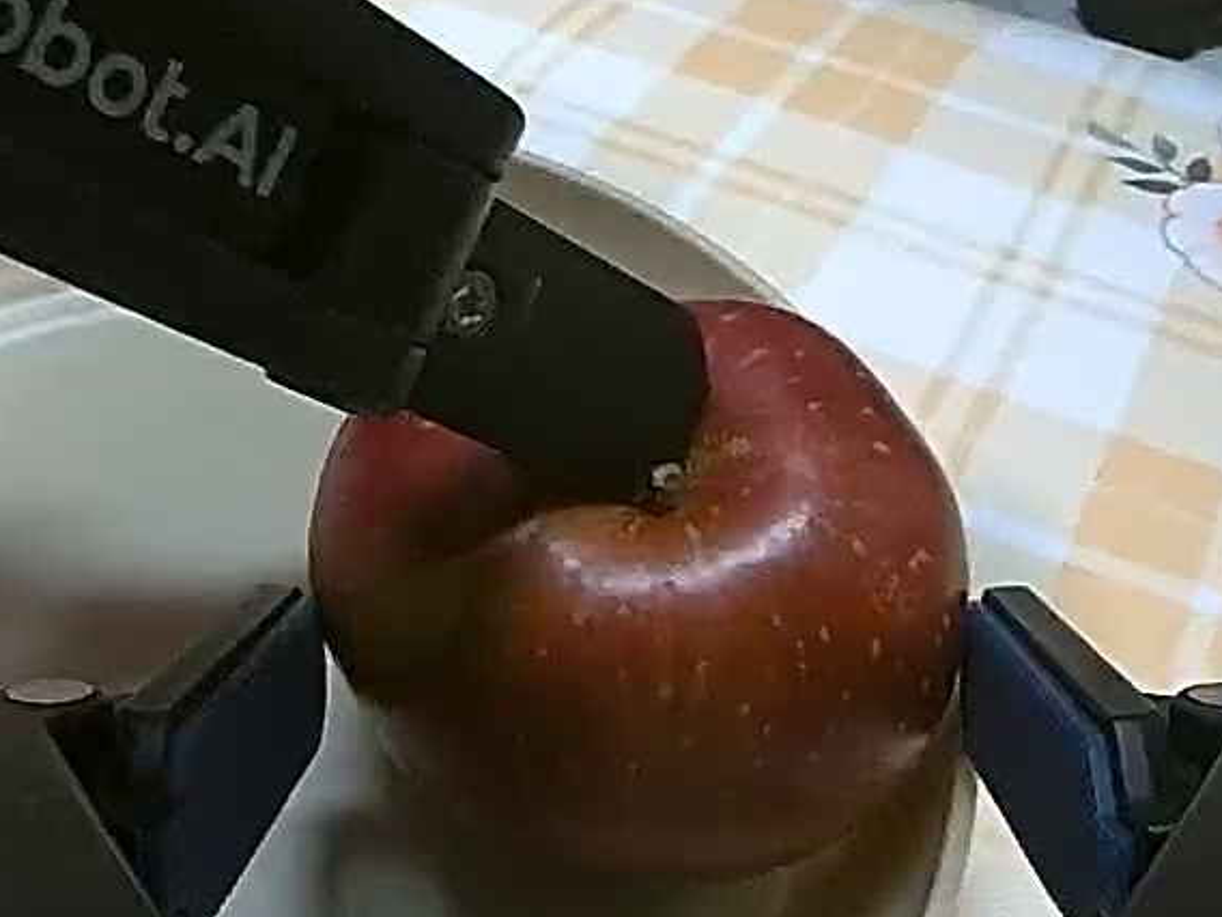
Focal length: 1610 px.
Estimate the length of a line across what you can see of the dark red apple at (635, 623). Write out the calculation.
True size ≈ 5.3 cm
Edge pixels: (381, 712), (958, 511)
Apparent size = √((958 - 381)² + (712 - 511)²) = 611 px
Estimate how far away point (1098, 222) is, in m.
0.282
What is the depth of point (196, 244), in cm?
7.2
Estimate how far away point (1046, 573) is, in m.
0.217
